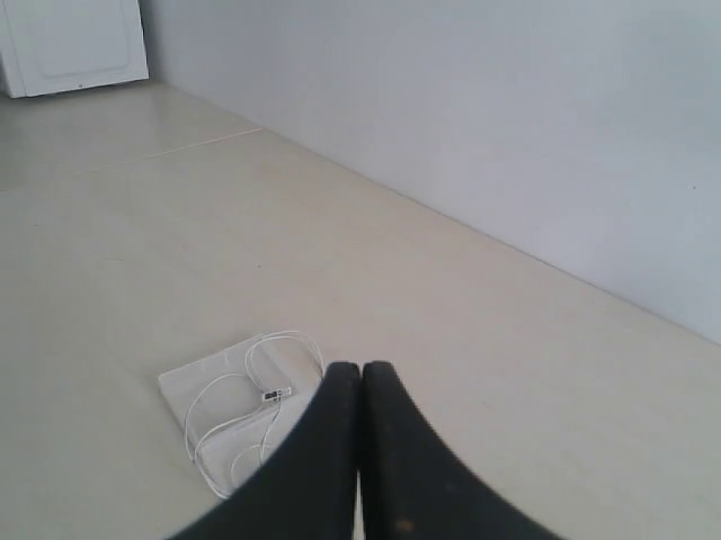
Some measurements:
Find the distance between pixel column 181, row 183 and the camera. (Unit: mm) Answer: 898 millimetres
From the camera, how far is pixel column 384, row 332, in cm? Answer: 62.2 centimetres
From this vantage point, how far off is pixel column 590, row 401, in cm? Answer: 55.8 centimetres
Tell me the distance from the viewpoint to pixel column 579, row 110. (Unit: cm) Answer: 66.3 centimetres
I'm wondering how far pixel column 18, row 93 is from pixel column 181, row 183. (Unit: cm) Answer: 51.6 centimetres
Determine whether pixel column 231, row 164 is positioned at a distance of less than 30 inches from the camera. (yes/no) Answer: no
